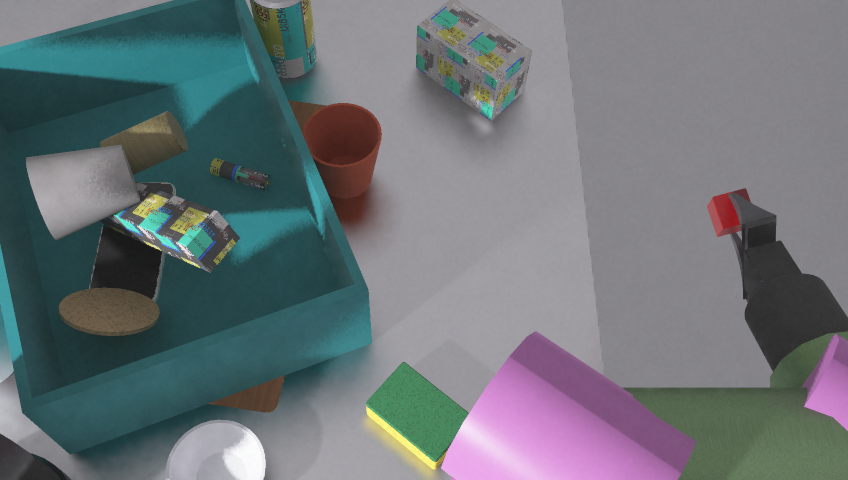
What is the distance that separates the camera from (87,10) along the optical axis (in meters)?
1.092

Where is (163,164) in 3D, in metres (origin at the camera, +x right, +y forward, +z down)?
(-0.289, 0.978, -0.084)

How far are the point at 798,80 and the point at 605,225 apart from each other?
67.2cm

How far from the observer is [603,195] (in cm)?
199.5

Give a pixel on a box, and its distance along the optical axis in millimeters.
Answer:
[472, 58], 975 millimeters

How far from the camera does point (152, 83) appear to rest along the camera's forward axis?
3.340 feet

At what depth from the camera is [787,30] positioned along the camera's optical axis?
2258 mm

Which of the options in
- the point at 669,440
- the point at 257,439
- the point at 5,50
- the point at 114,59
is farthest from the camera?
the point at 114,59

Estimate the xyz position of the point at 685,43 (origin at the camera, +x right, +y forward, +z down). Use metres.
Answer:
(0.661, 2.228, -0.497)

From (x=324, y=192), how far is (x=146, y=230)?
0.170 m

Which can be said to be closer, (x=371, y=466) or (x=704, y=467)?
(x=704, y=467)

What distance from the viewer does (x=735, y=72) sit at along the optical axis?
86.00 inches

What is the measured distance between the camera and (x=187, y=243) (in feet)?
2.550

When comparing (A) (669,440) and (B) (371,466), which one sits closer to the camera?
(A) (669,440)

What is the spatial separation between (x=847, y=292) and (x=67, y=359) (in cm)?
162.1

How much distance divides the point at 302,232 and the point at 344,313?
6.66 inches

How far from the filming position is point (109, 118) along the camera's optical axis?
3.306ft

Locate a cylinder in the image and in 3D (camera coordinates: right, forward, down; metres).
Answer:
[150, 142], at (-0.268, 0.863, -0.095)

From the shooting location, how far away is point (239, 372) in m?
0.816
